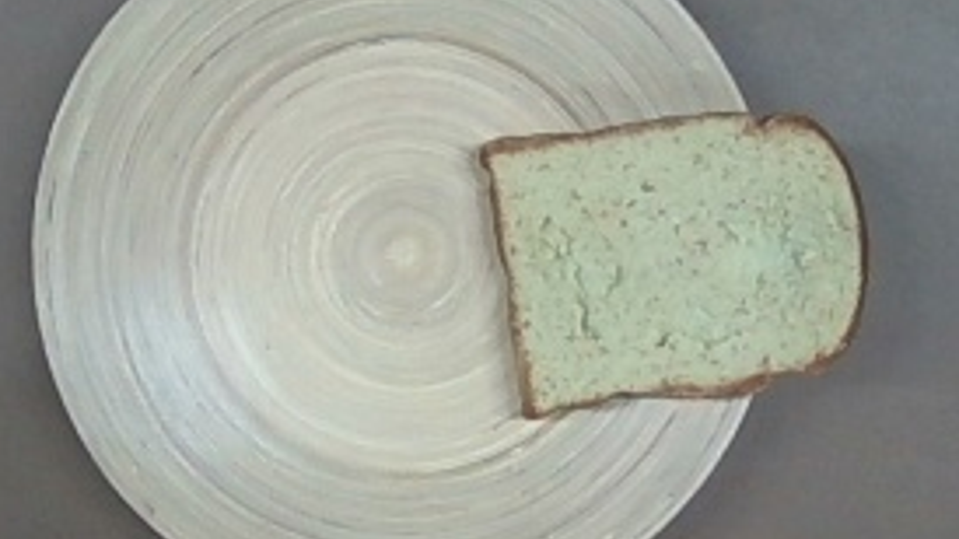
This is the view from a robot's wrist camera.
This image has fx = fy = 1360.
the bread seen at (x=680, y=264) width estimate (cm): 14
3D distance between the bread seen at (x=680, y=264) and the plate seen at (x=271, y=253) (cm): 17
